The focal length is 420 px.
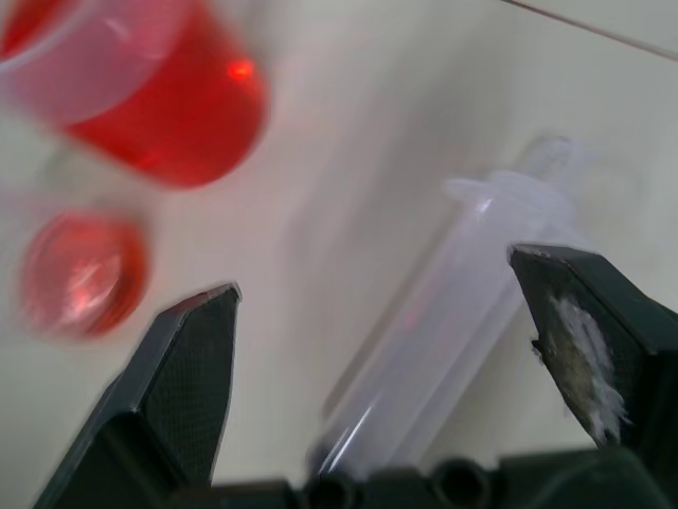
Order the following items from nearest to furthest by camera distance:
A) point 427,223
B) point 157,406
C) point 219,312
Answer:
1. point 157,406
2. point 219,312
3. point 427,223

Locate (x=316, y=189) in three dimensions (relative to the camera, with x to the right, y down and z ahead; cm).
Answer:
(-0.7, -2.7, 17.3)

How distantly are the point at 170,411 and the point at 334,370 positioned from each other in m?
0.09

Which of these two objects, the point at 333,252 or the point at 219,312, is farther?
the point at 333,252

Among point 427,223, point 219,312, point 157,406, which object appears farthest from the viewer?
point 427,223

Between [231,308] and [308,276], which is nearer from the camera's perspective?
[231,308]

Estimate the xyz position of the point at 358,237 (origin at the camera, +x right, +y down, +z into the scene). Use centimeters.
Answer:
(1.0, -0.6, 16.0)

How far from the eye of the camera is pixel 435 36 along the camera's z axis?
17.4 cm

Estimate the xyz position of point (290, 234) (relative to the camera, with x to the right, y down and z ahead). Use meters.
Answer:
(-0.017, -0.008, 0.170)

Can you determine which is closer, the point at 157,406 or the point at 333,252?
the point at 157,406

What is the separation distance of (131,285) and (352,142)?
11.0cm

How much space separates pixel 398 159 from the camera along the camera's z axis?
16.4 centimetres

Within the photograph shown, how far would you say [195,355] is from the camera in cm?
7.5

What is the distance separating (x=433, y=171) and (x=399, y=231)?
27 mm

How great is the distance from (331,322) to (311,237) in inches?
1.41

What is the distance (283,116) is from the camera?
0.18 meters

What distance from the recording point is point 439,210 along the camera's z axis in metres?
0.15

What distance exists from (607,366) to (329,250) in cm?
10.8

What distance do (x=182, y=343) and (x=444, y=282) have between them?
99 millimetres

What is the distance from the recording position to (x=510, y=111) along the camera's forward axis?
159mm

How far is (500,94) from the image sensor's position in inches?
6.39

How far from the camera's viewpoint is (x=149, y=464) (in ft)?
0.20

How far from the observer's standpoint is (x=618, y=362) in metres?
0.06
